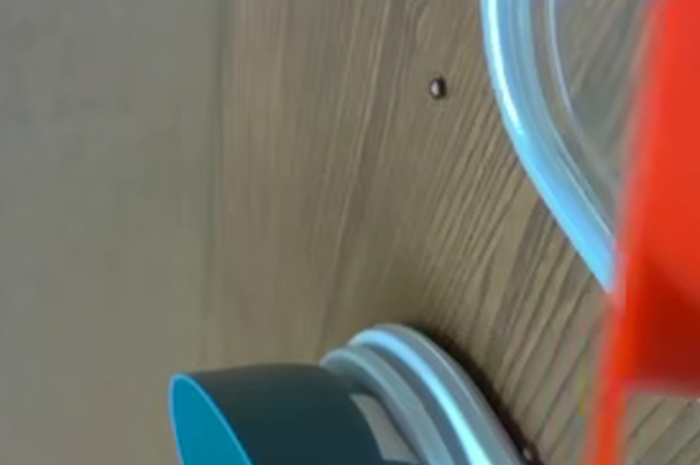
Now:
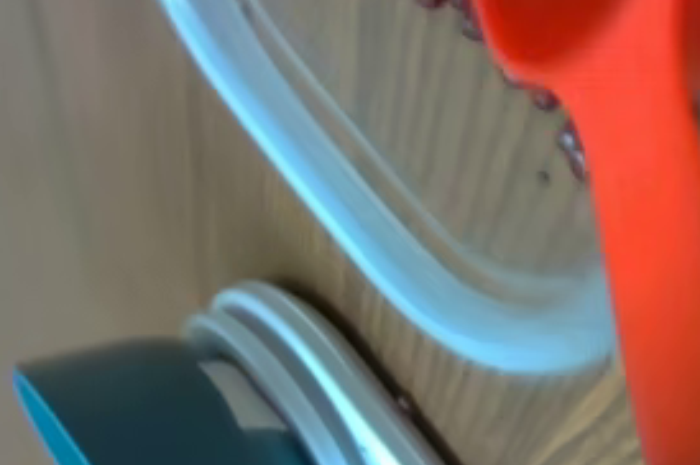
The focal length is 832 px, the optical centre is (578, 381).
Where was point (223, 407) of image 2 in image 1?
[369, 437]
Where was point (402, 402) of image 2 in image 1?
[526, 454]
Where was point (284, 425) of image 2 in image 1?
[417, 460]
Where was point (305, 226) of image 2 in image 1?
[460, 282]
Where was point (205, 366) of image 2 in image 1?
[355, 397]
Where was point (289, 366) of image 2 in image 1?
[428, 407]
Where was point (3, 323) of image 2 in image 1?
[114, 331]
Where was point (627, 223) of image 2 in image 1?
moved
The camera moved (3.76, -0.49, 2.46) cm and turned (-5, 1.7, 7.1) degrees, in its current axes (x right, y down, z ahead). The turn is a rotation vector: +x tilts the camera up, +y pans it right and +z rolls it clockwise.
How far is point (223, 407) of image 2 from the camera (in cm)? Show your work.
Same point in image 1: (369, 437)
Lens distortion: small
Without the rotation = (369, 437) rotated by (5, -1.7, -7.1) degrees = (347, 392)
Disparity in x = 347 - 223 = 124 px
Pixels from centre = 347 - 578 = -231 px
Depth = (focal length * move right - pixels from centre * move ahead) / disparity = (832 * 3.76 - (-231) * 2.46) / 124 = (3128.32 - (-568.26)) / 124 = 3696.58 / 124 = 29.8 cm
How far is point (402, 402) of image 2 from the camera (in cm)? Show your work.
Same point in image 1: (526, 454)
Lens distortion: small
Without the rotation = (526, 454) rotated by (5, -1.7, -7.1) degrees = (506, 389)
Disparity in x = 506 - 402 = 104 px
Pixels from centre = 506 - 578 = -72 px
Depth = (focal length * move right - pixels from centre * move ahead) / disparity = (832 * 3.76 - (-72) * 2.46) / 104 = (3128.32 - (-177.12)) / 104 = 3305.44 / 104 = 31.8 cm
